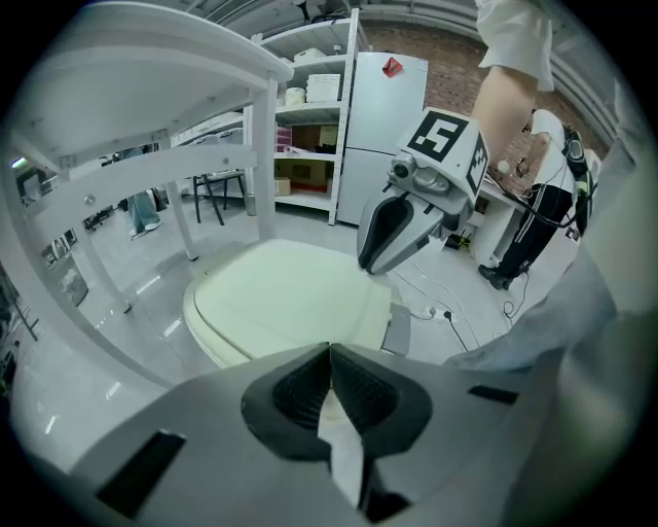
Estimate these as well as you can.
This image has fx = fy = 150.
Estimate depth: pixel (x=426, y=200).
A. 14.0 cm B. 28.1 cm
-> A
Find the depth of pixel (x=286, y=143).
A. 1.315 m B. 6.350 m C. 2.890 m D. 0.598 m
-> A
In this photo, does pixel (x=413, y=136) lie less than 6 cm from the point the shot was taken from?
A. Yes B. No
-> B
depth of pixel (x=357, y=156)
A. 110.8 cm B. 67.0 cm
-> A
